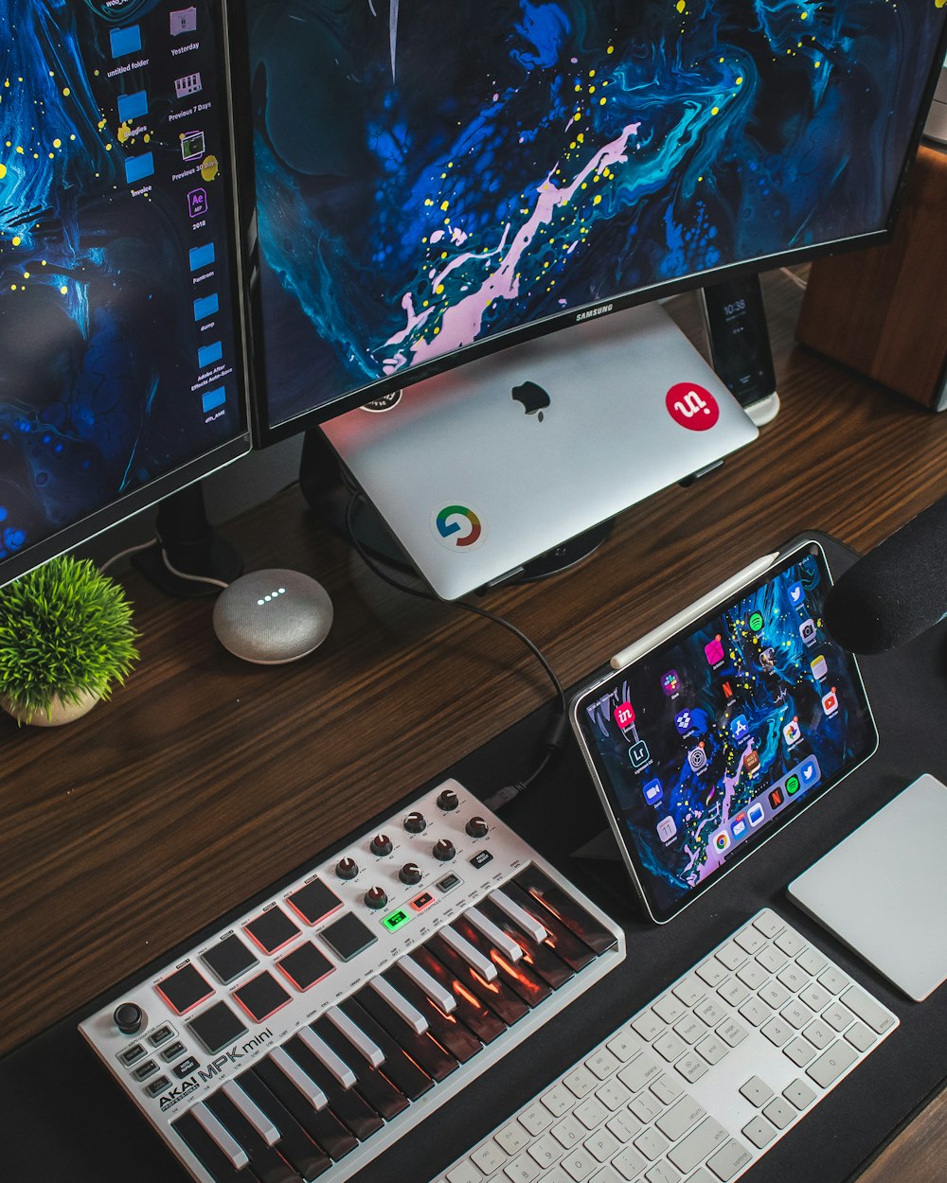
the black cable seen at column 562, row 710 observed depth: 1.42 m.
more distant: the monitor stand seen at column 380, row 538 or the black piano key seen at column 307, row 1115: The monitor stand.
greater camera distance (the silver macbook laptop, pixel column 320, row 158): The silver macbook laptop.
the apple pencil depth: 1.30 m.
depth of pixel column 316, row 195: 1.29 m.
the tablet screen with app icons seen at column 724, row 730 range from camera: 1.33 m.
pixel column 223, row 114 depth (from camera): 1.22 m.
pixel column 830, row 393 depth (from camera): 1.74 m.
